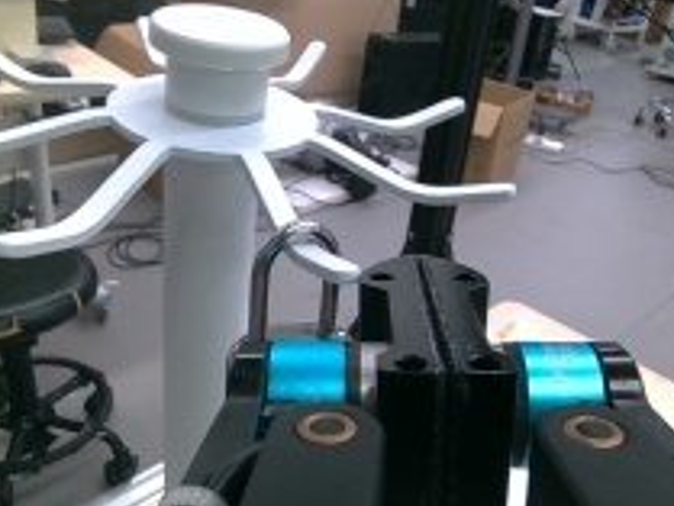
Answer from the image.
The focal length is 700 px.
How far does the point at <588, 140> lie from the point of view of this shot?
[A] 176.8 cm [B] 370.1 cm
[B]
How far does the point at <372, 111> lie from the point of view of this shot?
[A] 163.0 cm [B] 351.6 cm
[B]
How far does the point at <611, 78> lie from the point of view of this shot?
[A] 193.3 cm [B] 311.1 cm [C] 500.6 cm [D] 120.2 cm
[C]
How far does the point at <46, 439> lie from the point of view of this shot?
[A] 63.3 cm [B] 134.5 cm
[B]
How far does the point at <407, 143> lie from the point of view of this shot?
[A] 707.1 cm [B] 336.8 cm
[B]
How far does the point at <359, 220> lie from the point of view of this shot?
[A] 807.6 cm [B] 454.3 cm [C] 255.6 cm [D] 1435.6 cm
[C]
